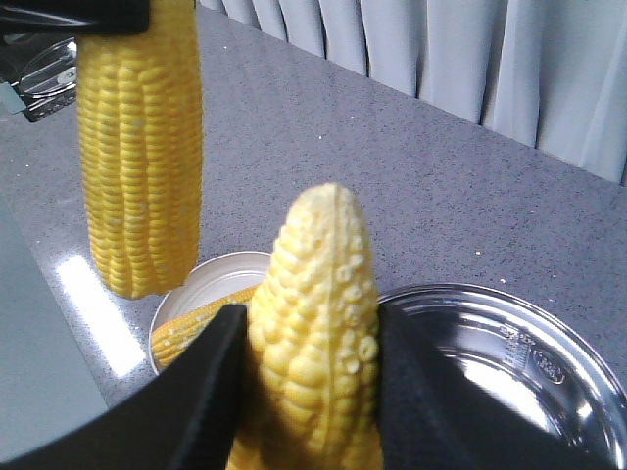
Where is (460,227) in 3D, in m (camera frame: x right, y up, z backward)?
(0.176, -0.012, -0.584)

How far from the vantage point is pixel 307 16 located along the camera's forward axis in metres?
0.913

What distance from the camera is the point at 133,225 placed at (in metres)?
0.202

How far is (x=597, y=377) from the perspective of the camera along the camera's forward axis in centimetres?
31.7

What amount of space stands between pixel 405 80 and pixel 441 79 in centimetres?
8.0

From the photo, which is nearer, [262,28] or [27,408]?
[262,28]

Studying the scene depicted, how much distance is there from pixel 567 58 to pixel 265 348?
1.947 feet

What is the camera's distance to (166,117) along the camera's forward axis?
188 millimetres

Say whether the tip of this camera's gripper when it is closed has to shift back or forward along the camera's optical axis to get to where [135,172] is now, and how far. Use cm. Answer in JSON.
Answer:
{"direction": "forward", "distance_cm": 7.1}

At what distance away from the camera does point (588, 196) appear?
1.888 feet

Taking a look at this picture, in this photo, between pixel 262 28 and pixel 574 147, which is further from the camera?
pixel 262 28

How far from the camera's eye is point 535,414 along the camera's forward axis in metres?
0.373

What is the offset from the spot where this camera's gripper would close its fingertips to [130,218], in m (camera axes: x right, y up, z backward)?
(-0.076, 0.030, -0.080)

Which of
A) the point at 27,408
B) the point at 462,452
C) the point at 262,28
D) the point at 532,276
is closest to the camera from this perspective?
the point at 462,452

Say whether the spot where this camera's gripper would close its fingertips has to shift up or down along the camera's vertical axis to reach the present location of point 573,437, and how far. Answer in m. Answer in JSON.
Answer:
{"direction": "down", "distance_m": 0.121}

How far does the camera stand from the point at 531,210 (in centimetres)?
57.9

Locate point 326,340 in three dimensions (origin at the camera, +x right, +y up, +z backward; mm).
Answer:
(3, -28, -112)

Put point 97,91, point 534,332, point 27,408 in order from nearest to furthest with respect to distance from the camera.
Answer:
point 97,91 → point 534,332 → point 27,408

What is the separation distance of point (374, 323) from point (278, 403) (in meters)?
0.029

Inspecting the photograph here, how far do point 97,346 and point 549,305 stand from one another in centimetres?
50.2

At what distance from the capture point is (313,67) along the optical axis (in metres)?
0.932

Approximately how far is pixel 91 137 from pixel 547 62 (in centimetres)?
56.2

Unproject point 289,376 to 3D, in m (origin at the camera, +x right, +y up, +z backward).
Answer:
(-0.006, -0.036, -0.111)

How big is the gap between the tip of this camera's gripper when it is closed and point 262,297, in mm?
17

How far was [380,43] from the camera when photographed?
2.575ft

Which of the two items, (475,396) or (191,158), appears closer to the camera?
(475,396)

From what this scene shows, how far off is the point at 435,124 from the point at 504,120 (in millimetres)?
98
